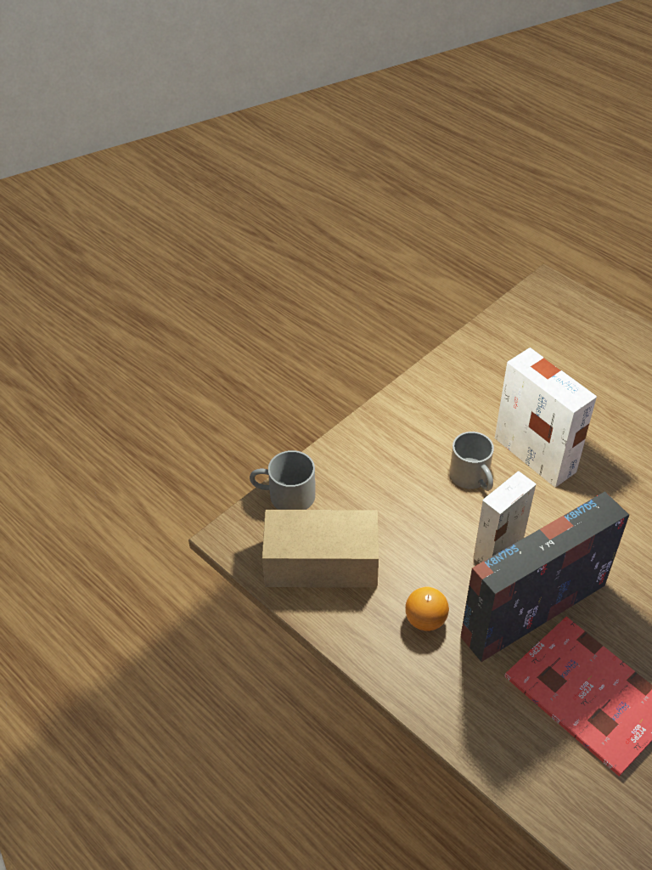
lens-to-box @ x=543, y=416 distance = 1.9 m
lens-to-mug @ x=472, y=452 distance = 2.0 m
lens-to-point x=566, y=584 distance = 1.7 m
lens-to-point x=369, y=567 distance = 1.8 m
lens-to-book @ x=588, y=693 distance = 1.6 m
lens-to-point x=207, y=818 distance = 2.2 m
